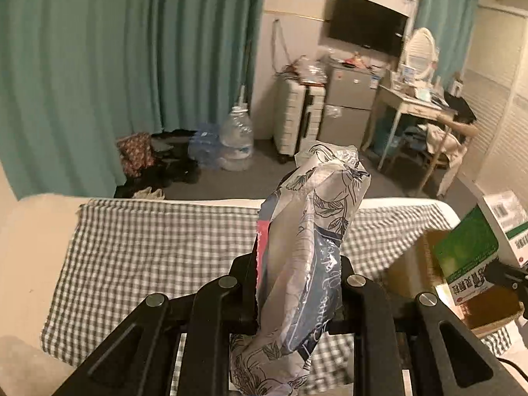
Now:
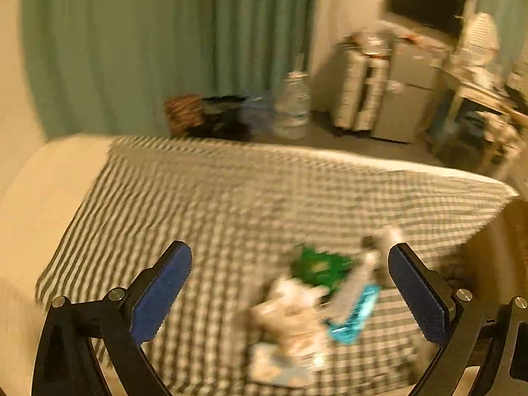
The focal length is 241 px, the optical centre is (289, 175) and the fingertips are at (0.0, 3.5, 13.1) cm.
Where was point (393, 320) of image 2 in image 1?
[325, 337]
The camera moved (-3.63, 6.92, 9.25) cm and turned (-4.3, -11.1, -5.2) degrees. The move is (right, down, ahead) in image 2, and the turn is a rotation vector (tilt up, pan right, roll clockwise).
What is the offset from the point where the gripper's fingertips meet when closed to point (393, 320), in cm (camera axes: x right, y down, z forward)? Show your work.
Same point in image 1: (325, 337)
Lens distortion: too large to triangulate
Estimated depth: about 27.4 cm
Right of the camera: about 14.8 cm
Down from the camera: about 20.7 cm
Offset = (right, down, depth) - fingertips = (14.8, 20.7, 27.4) - (0.0, 3.5, 13.1) = (14.8, 17.2, 14.3) cm
Would the fingertips close on that exact spot? no
